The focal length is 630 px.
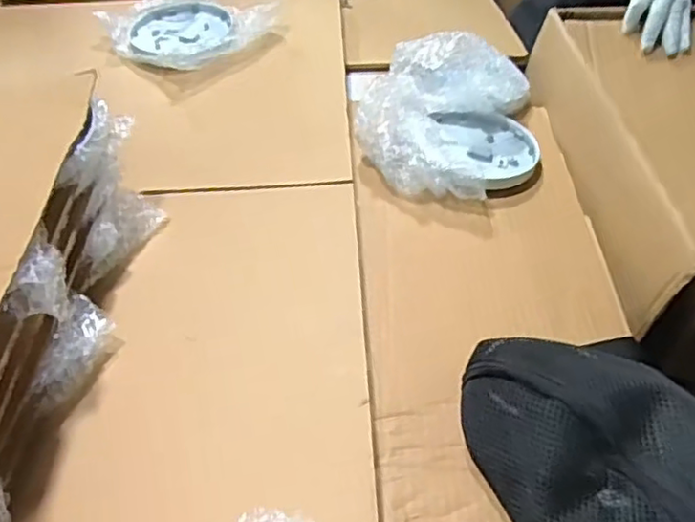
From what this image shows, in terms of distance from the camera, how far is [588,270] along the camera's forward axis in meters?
0.595

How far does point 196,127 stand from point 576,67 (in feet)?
1.422

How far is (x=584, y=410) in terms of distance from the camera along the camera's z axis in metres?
0.416

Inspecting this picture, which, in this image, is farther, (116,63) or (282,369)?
(116,63)

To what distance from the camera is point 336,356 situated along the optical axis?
19.34 inches

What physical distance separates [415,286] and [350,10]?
527mm

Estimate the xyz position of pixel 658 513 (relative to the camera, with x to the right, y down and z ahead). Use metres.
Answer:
(0.178, 0.145, 0.376)

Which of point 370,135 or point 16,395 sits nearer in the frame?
point 16,395

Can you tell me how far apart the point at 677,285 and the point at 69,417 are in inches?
19.05

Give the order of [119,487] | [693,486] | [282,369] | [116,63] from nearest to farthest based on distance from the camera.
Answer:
[693,486], [119,487], [282,369], [116,63]

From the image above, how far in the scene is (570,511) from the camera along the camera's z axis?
39.6 cm

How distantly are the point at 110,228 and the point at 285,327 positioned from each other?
16.6 centimetres

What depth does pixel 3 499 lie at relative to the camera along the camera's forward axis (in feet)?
1.221

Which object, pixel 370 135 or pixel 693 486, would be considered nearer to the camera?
pixel 693 486

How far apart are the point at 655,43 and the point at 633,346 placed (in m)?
0.430

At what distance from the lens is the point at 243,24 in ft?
2.656

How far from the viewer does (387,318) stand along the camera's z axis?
21.51 inches

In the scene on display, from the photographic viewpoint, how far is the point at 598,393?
428mm

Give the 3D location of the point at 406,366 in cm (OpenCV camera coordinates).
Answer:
(4.8, 8.6, 51.7)

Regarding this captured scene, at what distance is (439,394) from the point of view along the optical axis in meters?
0.500

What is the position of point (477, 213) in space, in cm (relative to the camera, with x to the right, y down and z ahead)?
(13.0, -4.8, 63.8)

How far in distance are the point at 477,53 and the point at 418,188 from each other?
0.164m

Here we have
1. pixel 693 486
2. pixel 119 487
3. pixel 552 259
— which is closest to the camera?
pixel 693 486
